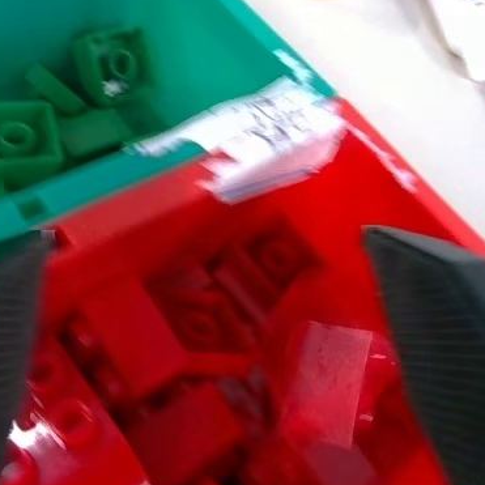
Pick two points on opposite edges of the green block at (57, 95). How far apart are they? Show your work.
Real span ~ 2.9 cm
Edges: (29, 70), (78, 113)
Span in the image = sqrt((78 - 29)**2 + (113 - 70)**2) = 65 px
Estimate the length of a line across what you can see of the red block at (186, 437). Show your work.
Real span ~ 2.1 cm
Edges: (166, 406), (208, 470)
Span in the image = sqrt((208 - 166)**2 + (470 - 406)**2) = 77 px
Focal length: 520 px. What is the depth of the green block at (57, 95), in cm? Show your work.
Depth = focal length * real span / span in the image = 520 * 2.9 / 65 = 23.2 cm
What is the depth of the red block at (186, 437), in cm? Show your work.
Depth = focal length * real span / span in the image = 520 * 2.1 / 77 = 14.2 cm
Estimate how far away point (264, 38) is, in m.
0.198
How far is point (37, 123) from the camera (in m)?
0.212
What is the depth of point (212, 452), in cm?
14.7
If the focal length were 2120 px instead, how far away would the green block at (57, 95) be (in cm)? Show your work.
Depth = focal length * real span / span in the image = 2120 * 2.9 / 65 = 94.6 cm
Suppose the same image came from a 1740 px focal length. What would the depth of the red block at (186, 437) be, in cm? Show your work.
Depth = focal length * real span / span in the image = 1740 * 2.1 / 77 = 47.5 cm
